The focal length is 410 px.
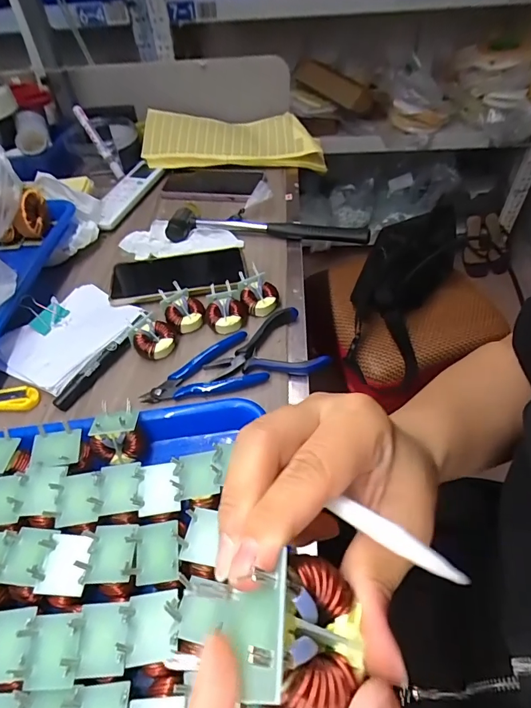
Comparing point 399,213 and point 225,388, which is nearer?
point 225,388

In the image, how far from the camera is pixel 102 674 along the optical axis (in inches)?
9.08

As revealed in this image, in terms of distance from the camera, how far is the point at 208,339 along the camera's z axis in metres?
0.446

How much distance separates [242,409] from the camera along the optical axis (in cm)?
35.6

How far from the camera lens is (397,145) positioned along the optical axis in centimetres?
132.2

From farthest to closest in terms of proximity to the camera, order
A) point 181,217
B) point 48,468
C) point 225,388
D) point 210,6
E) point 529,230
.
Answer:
point 529,230 > point 210,6 > point 181,217 > point 225,388 > point 48,468

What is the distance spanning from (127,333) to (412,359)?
1.487 ft

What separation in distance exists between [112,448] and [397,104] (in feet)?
4.458

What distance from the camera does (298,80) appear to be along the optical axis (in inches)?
52.45

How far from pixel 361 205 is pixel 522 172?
53.2cm

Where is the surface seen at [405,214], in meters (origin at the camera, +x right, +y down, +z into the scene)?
(0.516, -0.514, 1.515)

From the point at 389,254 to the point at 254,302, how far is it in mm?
346

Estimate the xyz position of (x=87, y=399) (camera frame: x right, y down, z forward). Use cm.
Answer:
(-17.2, 4.4, 39.6)

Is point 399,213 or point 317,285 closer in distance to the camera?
point 317,285

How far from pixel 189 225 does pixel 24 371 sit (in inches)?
10.93

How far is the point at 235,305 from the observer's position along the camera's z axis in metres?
0.445

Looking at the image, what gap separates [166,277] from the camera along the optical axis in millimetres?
540

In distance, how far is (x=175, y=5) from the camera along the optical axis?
3.560ft

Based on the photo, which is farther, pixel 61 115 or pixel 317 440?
pixel 61 115

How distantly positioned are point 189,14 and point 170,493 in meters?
1.281

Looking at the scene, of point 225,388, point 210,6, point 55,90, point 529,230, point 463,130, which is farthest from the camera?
point 529,230

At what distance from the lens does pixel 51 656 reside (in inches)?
9.32

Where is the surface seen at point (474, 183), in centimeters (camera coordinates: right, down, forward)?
(72.6, -59.3, 142.6)
